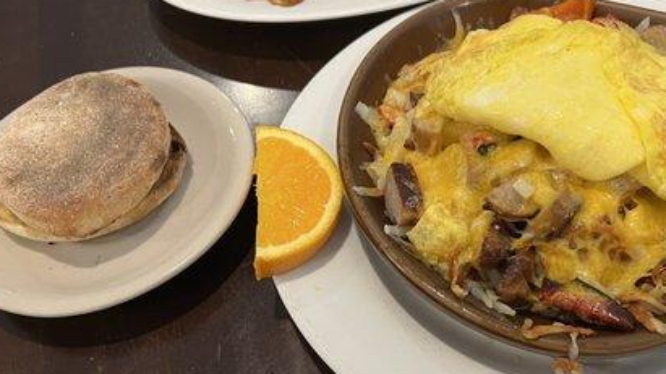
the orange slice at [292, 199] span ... 6.3cm.
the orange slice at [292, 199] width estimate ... 3.9cm.
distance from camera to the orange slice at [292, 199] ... 50.9cm.
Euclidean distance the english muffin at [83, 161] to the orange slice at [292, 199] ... 10.5cm.
